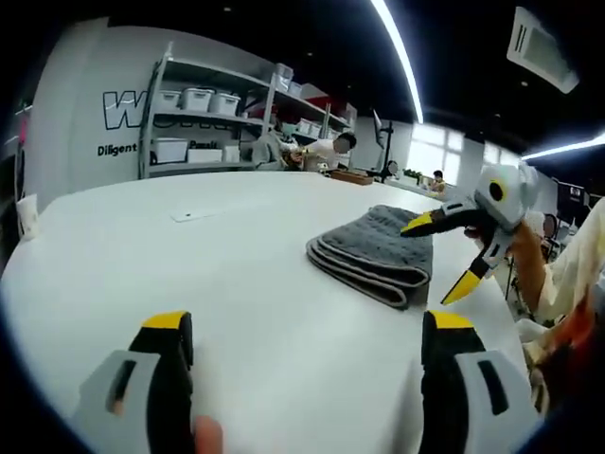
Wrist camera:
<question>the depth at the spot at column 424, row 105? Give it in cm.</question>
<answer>About 365.5 cm.</answer>
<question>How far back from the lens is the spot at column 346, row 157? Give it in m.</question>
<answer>About 5.004 m.</answer>
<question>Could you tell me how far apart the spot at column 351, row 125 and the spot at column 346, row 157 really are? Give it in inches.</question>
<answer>About 35.5 in.</answer>
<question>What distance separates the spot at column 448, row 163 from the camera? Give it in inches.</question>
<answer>About 171.2 in.</answer>
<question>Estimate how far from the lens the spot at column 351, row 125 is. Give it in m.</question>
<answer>About 4.678 m.</answer>
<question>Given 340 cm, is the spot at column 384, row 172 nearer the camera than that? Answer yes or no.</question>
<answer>Yes.</answer>
